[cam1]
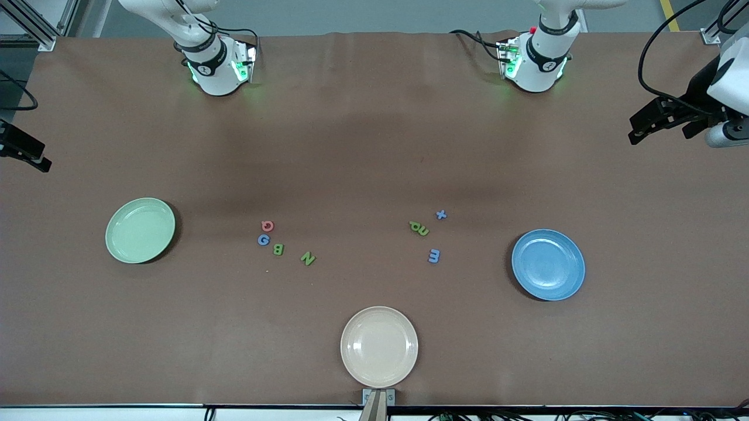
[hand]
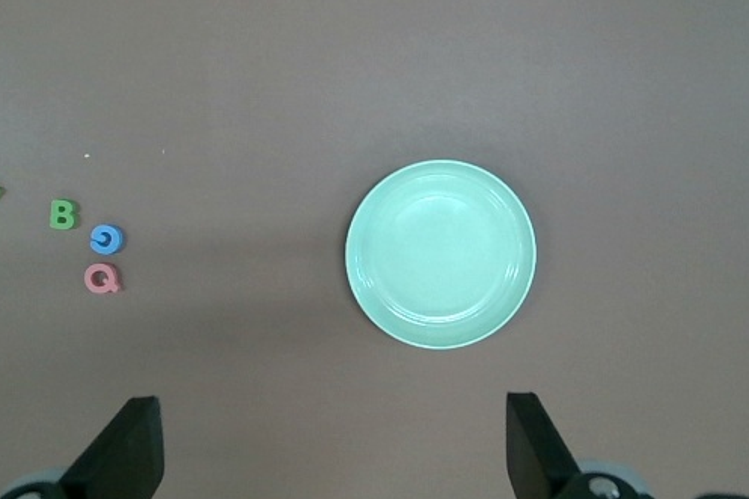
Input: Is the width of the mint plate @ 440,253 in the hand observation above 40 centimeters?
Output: No
